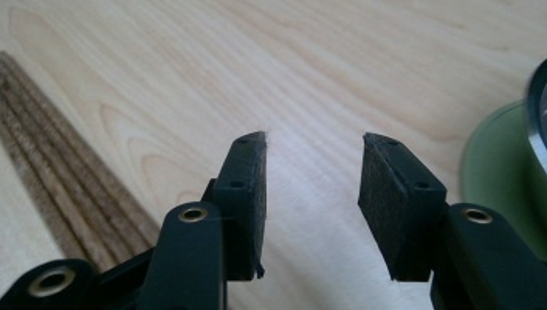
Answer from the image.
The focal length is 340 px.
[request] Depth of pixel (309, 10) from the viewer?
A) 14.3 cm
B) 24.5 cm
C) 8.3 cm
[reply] B)
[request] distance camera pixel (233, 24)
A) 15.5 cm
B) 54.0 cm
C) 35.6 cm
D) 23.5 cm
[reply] D)
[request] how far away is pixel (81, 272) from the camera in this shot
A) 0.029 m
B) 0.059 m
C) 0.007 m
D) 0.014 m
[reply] B)
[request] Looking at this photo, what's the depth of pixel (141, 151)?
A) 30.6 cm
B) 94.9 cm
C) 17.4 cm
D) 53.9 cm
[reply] C)
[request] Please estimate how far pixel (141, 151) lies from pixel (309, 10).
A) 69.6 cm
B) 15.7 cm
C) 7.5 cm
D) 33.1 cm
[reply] B)
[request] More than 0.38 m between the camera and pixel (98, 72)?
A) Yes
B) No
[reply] B)
